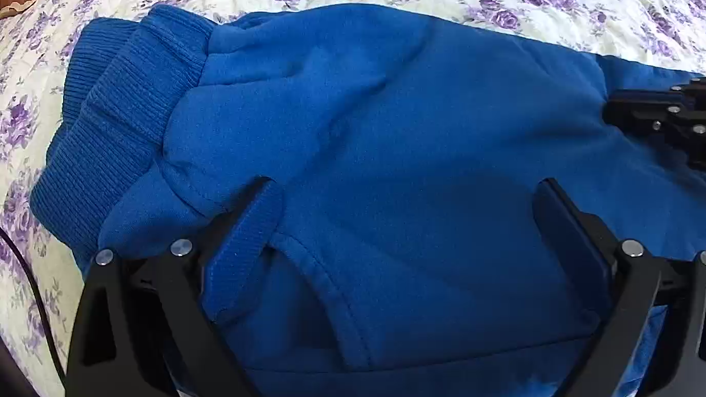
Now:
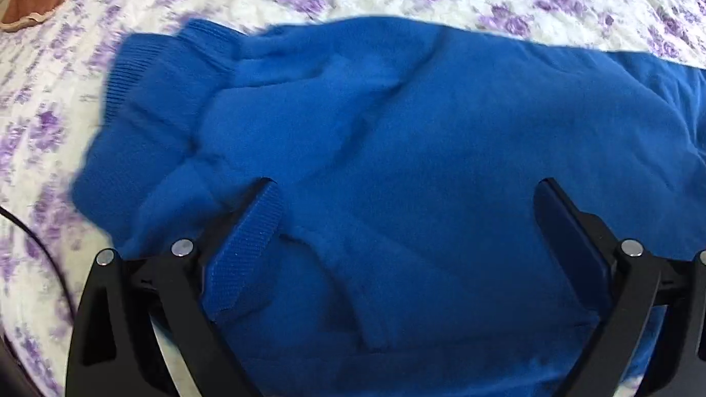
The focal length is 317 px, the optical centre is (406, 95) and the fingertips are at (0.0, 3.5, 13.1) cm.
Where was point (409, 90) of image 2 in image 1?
[395, 86]
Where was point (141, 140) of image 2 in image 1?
[104, 142]
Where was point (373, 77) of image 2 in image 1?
[357, 72]
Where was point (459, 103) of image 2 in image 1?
[447, 101]
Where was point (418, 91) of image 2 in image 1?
[405, 88]
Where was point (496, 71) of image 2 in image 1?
[486, 66]
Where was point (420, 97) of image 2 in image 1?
[406, 94]
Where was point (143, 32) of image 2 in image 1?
[109, 18]
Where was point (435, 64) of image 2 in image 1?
[423, 59]
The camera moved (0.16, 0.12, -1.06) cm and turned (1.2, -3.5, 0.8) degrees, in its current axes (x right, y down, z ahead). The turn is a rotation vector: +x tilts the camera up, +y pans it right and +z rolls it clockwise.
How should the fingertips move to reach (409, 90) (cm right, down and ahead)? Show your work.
Match in image 1: (395, 86)
Lens distortion: small
Corrected for the turn = (395, 86) rotated by (-1.2, 3.5, -0.8) degrees = (414, 93)
Parallax in x = 414 − 409 = 5 px, too small to triangulate
Depth ≈ 13.8 cm
Right of the camera = (x − centre x) × depth / focal length = (409 − 406) × 13.8 / 317 = 0.1 cm
Down from the camera = (y − centre y) × depth / focal length = (90 − 95) × 13.8 / 317 = -0.2 cm
From the fingertips = (right, down, depth) − fingertips = (0.1, -0.2, 13.8) − (0.0, 3.5, 13.1) = (0.1, -3.7, 0.7) cm
Between the fingers? no
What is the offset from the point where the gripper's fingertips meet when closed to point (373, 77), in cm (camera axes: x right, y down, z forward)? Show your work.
Match in image 1: (357, 72)
Lens distortion: small
Corrected for the turn = (357, 72) rotated by (-1.2, 3.5, -0.8) degrees = (376, 79)
Parallax in x = 376 − 373 = 3 px, too small to triangulate
Depth ≈ 13.6 cm
Right of the camera = (x − centre x) × depth / focal length = (373 − 406) × 13.6 / 317 = -1.4 cm
Down from the camera = (y − centre y) × depth / focal length = (77 − 95) × 13.6 / 317 = -0.8 cm
From the fingertips = (right, down, depth) − fingertips = (-1.4, -0.8, 13.6) − (0.0, 3.5, 13.1) = (-1.4, -4.3, 0.5) cm
Between the fingers? no
